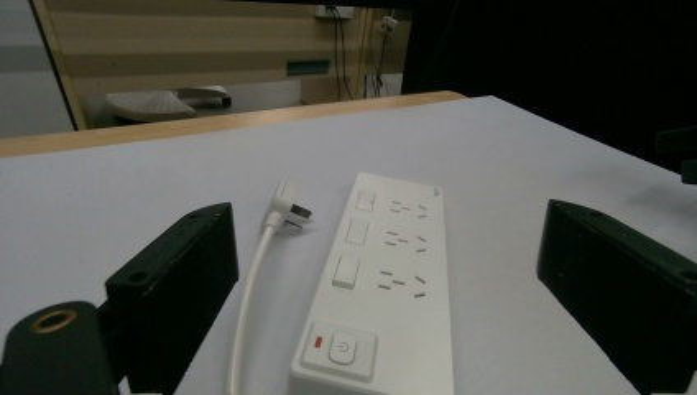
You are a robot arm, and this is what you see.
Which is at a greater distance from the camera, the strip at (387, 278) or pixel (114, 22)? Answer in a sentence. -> Of the pair the strip at (387, 278) and pixel (114, 22), the one farther out is pixel (114, 22).
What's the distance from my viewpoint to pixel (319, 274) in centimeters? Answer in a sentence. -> Measured from the camera, pixel (319, 274) is 27.1 centimetres away.
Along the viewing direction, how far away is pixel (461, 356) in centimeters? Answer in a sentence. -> Pixel (461, 356) lies at roughly 22.6 centimetres from the camera.
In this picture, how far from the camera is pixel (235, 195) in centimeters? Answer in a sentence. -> The distance between the lens and pixel (235, 195) is 34.1 centimetres.
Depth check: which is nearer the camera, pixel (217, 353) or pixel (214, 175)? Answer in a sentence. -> Between pixel (214, 175) and pixel (217, 353), the nearer to the camera turns out to be pixel (217, 353).
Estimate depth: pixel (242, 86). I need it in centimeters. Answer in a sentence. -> The z-distance from the camera to pixel (242, 86) is 229.3 centimetres.
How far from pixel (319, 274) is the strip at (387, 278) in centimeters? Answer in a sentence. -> As the crow flies, the strip at (387, 278) to pixel (319, 274) is 5.7 centimetres.
